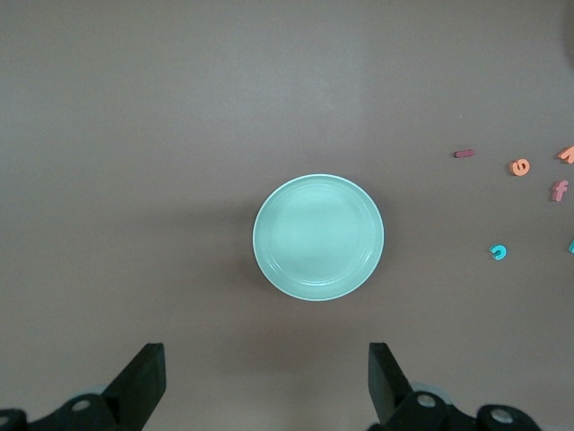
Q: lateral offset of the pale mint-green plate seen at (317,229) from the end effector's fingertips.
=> 53 mm to the right
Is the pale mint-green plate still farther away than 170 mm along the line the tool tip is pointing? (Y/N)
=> Y
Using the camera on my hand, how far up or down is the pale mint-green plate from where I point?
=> 14 mm up
